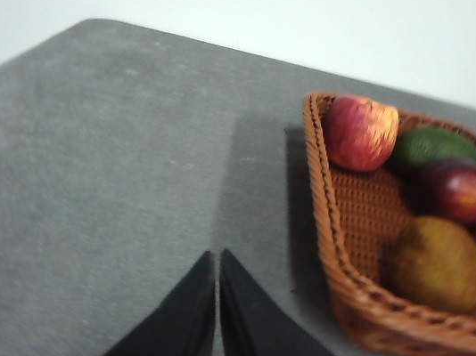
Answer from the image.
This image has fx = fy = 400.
### In standard image coordinates, where y grows downward, which of the golden oval fruit at (436, 262) or the green fruit at (434, 144) has the smaller y value?
The green fruit.

### If the robot finishes with the red-yellow apple at (360, 132) and moves on to the green fruit at (434, 144), is its sideways motion in the image to the left or right?
Right.

### Taking x as the pixel column, increasing rightward, which object would argmin over x return: the green fruit at (434, 144) or the red-yellow apple at (360, 132)?
The red-yellow apple.

### To centre the dark red fruit at (459, 190) in the photo, should the dark red fruit at (459, 190) be slid right or left, as seen from the camera?
Left.

### Suppose the red-yellow apple at (360, 132) were placed in the golden oval fruit at (436, 262)'s spot. Would it appear larger in the camera image than it does now?
Yes.

